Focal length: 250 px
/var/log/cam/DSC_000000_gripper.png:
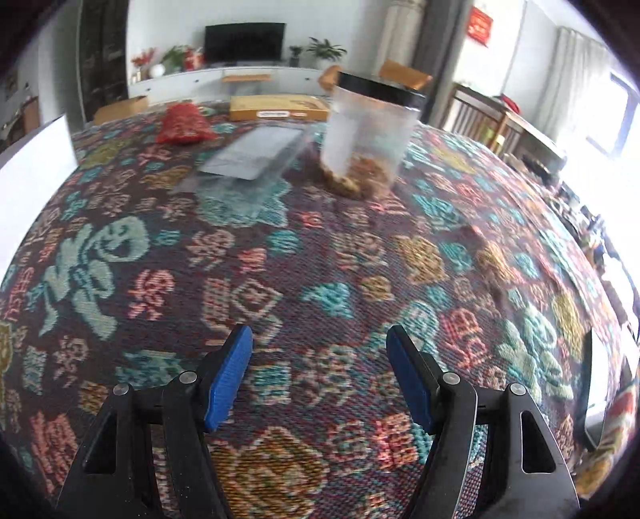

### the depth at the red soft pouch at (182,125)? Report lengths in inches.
10

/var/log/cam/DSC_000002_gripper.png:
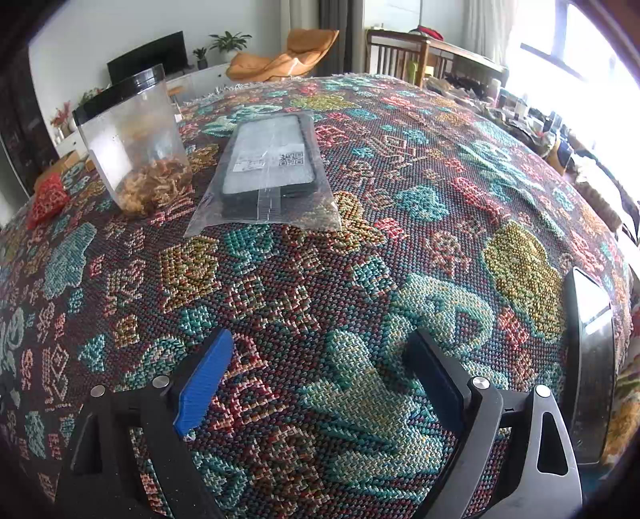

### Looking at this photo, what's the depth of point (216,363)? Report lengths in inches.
4

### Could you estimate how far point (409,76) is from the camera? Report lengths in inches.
59

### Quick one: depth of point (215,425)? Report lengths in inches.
4

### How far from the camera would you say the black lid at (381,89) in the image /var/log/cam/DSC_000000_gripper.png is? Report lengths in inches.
6

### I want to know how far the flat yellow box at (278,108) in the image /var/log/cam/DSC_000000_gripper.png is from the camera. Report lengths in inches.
15

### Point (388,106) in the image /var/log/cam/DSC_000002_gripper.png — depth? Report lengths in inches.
13

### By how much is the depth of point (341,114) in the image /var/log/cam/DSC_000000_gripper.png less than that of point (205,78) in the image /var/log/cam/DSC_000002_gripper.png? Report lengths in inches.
65

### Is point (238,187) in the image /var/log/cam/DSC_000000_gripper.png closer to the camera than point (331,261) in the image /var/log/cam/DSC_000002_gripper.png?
no

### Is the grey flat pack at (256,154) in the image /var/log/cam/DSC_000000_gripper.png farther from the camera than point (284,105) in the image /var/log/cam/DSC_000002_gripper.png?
no

